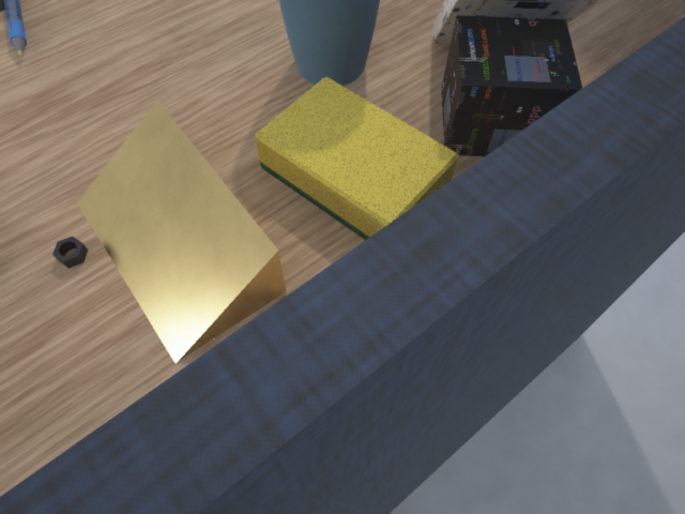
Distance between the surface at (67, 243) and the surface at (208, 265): 10.0 cm
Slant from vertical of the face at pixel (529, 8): 39°
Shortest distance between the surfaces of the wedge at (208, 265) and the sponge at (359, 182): 3.9 cm
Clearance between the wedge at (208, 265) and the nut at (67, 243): 0.9 cm
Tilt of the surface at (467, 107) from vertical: 0°
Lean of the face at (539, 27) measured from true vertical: 90°
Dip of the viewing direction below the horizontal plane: 60°
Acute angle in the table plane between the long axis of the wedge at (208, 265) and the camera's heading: 37°
